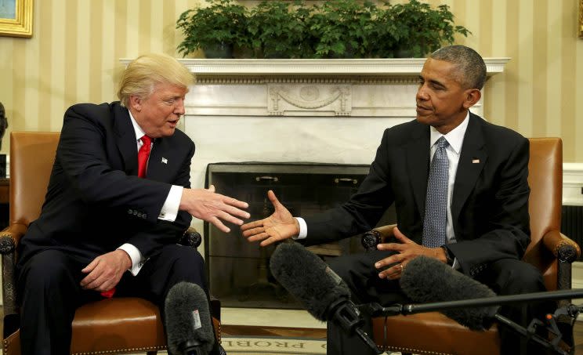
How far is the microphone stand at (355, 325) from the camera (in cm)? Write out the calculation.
Edge pixels: (331, 315), (383, 352)
Physical size across the line of sight ≈ 10.7 cm
Size in the image = √((383 − 331)² + (352 − 315)²) = 64 px
Focal length ≈ 640 px
Distance = focal length × physical size ÷ size in the image = 640 × 10.7 ÷ 64 = 107.0 cm
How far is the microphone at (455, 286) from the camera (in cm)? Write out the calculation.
Edge pixels: (402, 271), (496, 313)
Physical size across the line of sight ≈ 19.4 cm
Size in the image = √((496 − 402)² + (313 − 271)²) = 103 px
Distance = focal length × physical size ÷ size in the image = 640 × 19.4 ÷ 103 = 120.5 cm
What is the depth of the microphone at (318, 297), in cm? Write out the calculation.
Edge pixels: (273, 250), (380, 353)
Physical size across the line of sight ≈ 27.8 cm
Size in the image = √((380 − 273)² + (353 − 250)²) = 149 px
Distance = focal length × physical size ÷ size in the image = 640 × 27.8 ÷ 149 = 119.4 cm
